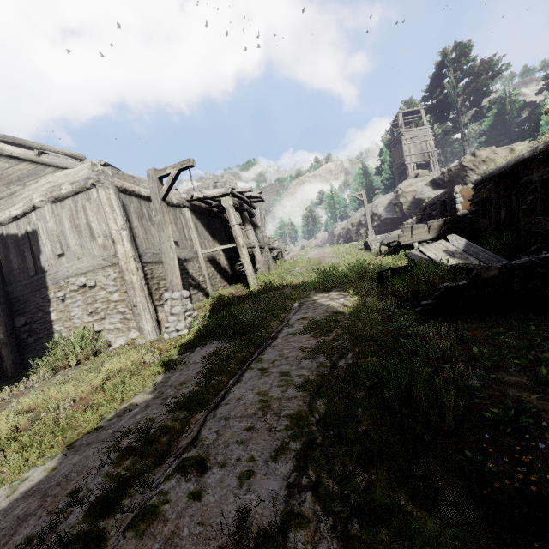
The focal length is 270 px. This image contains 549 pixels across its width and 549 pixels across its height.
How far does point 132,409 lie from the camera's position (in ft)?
12.7

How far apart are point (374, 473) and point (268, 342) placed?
3.36 m

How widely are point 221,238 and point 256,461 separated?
15.1 metres

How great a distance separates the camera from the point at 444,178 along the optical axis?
72.1 feet

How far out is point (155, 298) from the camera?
909 centimetres

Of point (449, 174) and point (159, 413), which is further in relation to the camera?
point (449, 174)

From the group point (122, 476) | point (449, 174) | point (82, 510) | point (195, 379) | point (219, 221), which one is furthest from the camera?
point (449, 174)

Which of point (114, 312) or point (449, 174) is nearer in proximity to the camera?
point (114, 312)

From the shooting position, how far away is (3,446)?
3.80m

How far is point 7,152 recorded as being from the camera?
8789 millimetres

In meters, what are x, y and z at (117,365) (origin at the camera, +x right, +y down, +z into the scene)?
(-3.31, 1.92, 5.77)

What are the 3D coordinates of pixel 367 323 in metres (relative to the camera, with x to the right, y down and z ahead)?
(1.77, 0.94, 5.23)

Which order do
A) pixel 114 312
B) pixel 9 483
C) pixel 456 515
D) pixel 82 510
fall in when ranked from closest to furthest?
pixel 456 515 < pixel 82 510 < pixel 9 483 < pixel 114 312

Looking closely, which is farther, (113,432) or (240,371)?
(240,371)

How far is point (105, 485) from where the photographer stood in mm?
2529

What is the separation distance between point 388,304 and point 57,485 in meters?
5.95

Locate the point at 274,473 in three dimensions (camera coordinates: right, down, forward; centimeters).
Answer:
(0, 164, 226)

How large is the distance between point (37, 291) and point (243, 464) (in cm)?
987

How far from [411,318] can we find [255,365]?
3.10 metres

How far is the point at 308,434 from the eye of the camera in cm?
263

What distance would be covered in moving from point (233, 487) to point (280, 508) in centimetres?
48

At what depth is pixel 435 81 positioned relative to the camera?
33.7 m

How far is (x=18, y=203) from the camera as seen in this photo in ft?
29.5
